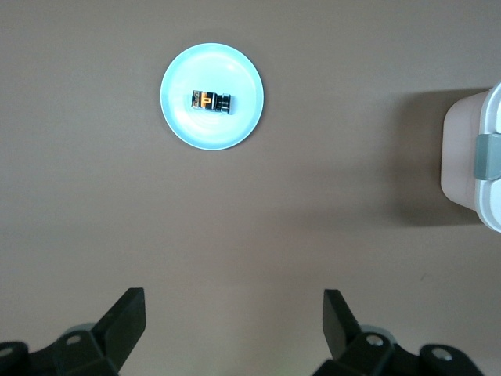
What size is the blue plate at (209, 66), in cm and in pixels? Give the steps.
True size ≈ 18.6 cm
Edge pixels: (212, 43), (212, 150)
Size in pixels = 150 - 43 = 107 px
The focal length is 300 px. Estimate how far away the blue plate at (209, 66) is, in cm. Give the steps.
Depth = focal length × true size / size in pixels = 300 × 18.6 / 107 = 52.1 cm
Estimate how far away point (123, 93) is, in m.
0.558
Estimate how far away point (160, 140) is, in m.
0.572
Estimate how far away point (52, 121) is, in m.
0.566
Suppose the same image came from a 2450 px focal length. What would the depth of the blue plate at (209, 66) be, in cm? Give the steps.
Depth = focal length × true size / size in pixels = 2450 × 18.6 / 107 = 425.9 cm
